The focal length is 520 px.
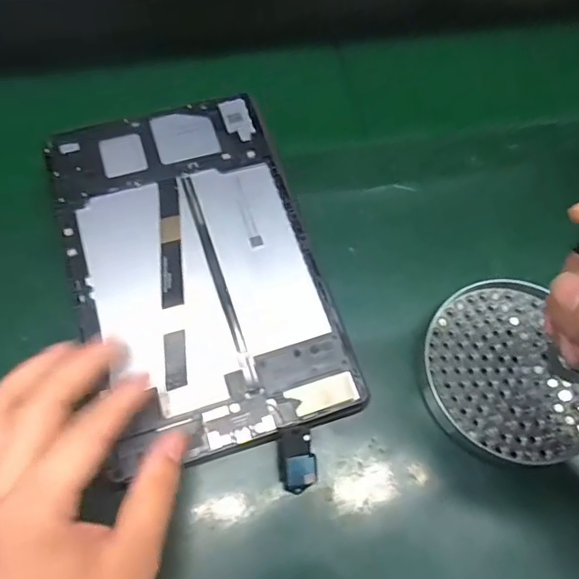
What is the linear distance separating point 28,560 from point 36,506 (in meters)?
0.020

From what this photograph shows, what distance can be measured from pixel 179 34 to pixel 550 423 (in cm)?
77.6

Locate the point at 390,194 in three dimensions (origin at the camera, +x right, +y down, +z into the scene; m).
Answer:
(0.076, -0.071, 0.389)

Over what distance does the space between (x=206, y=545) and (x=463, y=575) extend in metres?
0.149

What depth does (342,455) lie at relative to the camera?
0.313 metres

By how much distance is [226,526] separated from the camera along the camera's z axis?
0.960 feet

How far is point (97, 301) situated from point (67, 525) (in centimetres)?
13.8

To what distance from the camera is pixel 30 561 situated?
20.7cm

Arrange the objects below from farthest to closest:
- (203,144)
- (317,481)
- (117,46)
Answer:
(117,46) → (203,144) → (317,481)

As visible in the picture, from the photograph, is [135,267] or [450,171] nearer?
[135,267]

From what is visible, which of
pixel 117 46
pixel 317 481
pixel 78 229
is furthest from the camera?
pixel 117 46

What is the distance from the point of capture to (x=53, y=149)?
35.7cm

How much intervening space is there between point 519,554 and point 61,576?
0.255m

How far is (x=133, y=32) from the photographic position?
23.31 inches

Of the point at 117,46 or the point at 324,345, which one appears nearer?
the point at 324,345

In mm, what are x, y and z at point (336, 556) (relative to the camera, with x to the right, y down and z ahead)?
(27, 150, 291)

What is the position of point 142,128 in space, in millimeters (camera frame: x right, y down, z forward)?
(-105, -115, 369)

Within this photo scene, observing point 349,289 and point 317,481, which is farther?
point 349,289

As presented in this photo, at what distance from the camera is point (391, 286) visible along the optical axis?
36.1 cm

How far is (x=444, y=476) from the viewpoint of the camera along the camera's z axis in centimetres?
31.6

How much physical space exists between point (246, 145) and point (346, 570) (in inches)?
10.93

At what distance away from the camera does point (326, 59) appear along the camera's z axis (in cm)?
86.8

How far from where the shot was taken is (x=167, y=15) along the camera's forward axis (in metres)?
0.797
